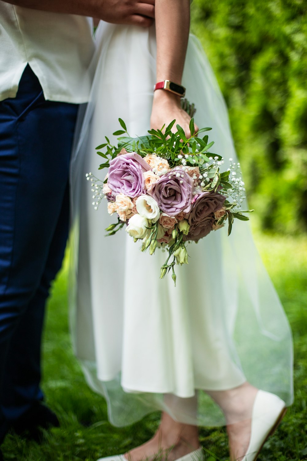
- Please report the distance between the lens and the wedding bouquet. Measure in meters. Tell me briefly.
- 0.966 m.
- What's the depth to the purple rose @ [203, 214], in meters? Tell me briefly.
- Looks like 0.982 m.
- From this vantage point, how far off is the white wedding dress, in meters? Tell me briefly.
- Roughly 1.213 m from the viewpoint.
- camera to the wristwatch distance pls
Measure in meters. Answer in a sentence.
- The depth is 1.120 m.
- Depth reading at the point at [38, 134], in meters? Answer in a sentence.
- Its depth is about 1.170 m.
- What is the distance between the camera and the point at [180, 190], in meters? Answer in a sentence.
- The point at [180, 190] sits about 0.965 m away.
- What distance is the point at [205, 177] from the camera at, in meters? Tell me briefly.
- Roughly 1.001 m.
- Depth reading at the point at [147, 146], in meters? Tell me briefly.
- About 1.036 m from the camera.
